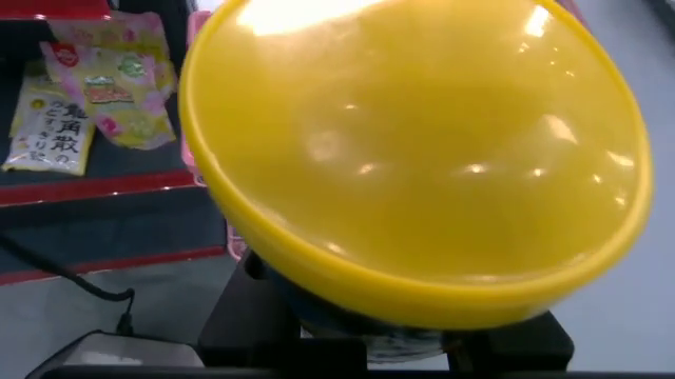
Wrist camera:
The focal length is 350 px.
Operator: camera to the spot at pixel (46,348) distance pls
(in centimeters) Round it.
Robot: approx. 96 cm
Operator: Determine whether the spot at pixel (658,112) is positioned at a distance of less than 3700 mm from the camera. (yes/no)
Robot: yes
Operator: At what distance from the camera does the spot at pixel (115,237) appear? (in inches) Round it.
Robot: approx. 39 in
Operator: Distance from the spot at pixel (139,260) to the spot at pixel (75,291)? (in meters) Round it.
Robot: approx. 0.21 m
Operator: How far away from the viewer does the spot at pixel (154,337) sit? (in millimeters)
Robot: approx. 1024 mm
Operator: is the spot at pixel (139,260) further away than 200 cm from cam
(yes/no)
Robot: no
